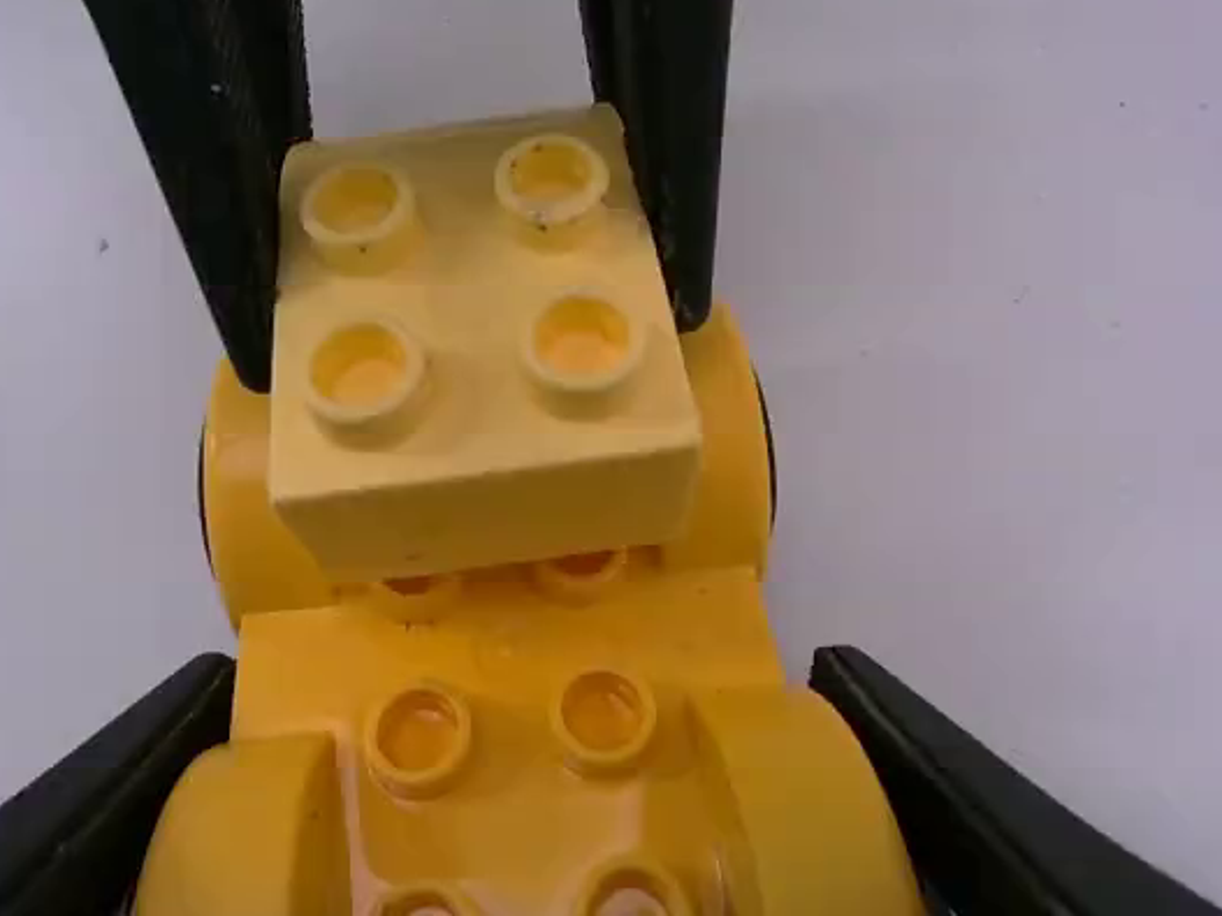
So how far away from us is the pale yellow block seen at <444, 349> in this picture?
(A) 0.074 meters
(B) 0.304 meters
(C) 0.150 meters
A
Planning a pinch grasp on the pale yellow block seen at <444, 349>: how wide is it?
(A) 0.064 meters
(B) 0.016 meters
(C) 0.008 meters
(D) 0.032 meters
D
